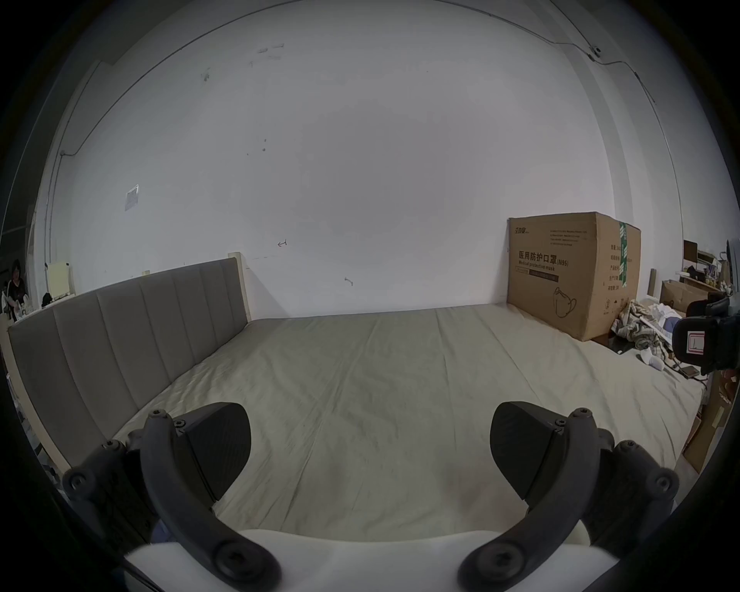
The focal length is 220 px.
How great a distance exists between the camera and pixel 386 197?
1005 millimetres

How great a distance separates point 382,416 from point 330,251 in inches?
32.89

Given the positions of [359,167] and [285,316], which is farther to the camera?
[285,316]

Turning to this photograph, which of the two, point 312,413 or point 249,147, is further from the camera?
point 249,147

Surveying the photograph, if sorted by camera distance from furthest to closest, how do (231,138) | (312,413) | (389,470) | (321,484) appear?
(231,138) > (312,413) > (389,470) > (321,484)

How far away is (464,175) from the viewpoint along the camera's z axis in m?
0.97

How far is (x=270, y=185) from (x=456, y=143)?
3.304 ft

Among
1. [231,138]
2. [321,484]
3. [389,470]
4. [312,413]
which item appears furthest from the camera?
[231,138]

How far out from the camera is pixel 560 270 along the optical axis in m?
0.70

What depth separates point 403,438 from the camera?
0.35 meters

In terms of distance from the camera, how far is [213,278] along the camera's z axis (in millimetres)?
790

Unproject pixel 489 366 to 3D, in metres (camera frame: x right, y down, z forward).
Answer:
(0.341, 0.199, 0.547)

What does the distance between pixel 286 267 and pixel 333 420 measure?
2.834 ft

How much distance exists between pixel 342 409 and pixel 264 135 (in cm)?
132.8

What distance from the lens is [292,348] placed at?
74.5 centimetres

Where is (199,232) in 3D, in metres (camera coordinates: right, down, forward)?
(-1.023, -0.382, 1.007)

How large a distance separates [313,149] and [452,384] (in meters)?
1.17

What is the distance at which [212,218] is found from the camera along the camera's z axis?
3.259 ft

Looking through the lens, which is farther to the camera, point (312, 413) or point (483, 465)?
point (312, 413)

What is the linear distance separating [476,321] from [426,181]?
722 mm

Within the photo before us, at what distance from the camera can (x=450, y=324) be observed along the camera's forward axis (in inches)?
34.86

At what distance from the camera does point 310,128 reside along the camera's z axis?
0.89 meters

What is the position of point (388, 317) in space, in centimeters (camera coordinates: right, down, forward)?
(8.5, 9.6, 102.0)
